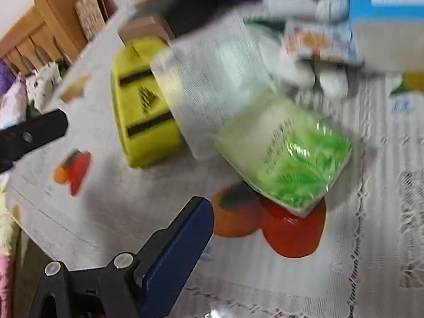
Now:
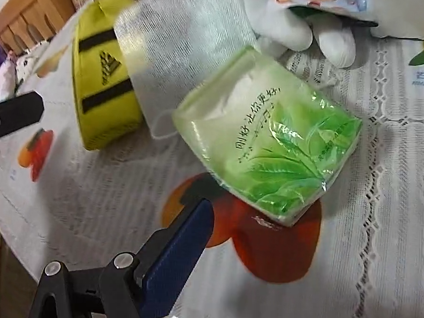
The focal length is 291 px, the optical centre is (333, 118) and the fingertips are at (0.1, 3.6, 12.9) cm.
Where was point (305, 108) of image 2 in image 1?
[311, 134]
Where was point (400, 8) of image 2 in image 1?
[382, 50]
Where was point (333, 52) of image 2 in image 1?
[330, 89]
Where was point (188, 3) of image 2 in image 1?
[215, 50]
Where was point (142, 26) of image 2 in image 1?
[177, 68]
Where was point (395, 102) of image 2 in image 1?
[378, 125]
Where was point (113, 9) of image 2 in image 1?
[148, 52]
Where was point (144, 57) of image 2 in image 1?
[182, 94]
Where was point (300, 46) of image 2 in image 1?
[306, 85]
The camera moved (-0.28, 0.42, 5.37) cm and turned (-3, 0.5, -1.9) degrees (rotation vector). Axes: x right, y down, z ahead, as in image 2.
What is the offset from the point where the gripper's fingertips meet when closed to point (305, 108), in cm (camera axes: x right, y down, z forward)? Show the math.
Match in image 1: (311, 134)
Lens distortion: small
Corrected for the turn = (311, 134) rotated by (3, -0.5, 1.9) degrees = (308, 118)
Parallax in y = 118 - 108 = 10 px
Pixels from centre = 118 - 118 = 0 px
Depth = (focal length * move down - pixels from centre * move ahead) / parallax = (291 * 0.42 - 0 * 5.37) / 10 = (122.22 - 0) / 10 = 122.22 / 10 = 12.2 cm
Right of the camera = (x - centre x) * depth / focal length = (305 - 333) * 12.2 / 291 = -1.2 cm
Down from the camera = (y - centre y) * depth / focal length = (108 - 118) * 12.2 / 291 = -0.4 cm
Offset = (right, down, depth) - fingertips = (-1.2, -0.4, 12.2) - (0.1, 3.6, 12.9) = (-1.3, -4.0, -0.7) cm
Between the fingers? no
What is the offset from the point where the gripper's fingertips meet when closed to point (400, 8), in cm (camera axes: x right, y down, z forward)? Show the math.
Match in image 1: (382, 50)
Lens distortion: too large to triangulate
Estimated depth: about 16.2 cm
Right of the camera: about 4.0 cm
Down from the camera: about -6.6 cm
Offset = (right, down, depth) - fingertips = (4.0, -6.6, 16.2) - (0.1, 3.6, 12.9) = (3.9, -10.2, 3.3) cm
Between the fingers? no
